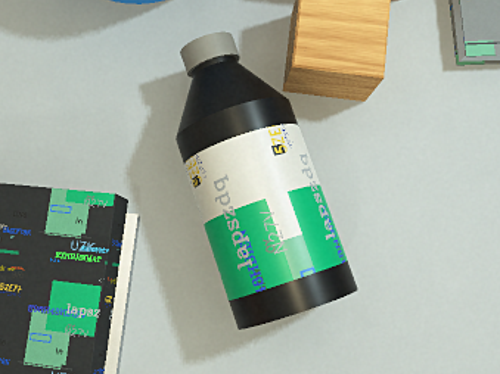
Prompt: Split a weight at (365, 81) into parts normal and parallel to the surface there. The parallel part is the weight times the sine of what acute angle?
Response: 89°

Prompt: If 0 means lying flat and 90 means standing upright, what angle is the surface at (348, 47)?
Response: 0°

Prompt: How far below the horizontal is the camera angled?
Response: 81°

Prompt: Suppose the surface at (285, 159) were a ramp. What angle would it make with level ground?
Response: 29°

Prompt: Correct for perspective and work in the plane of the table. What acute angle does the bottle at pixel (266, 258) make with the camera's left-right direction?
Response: 71°

